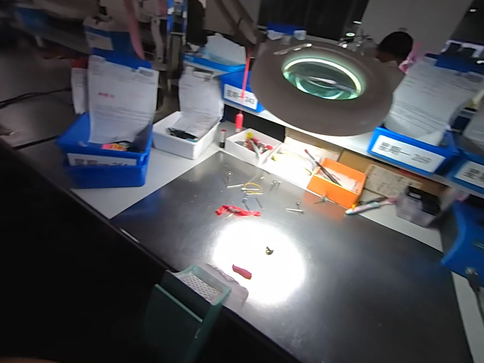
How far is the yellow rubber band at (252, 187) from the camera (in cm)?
54.4
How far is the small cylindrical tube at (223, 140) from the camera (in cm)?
67.8
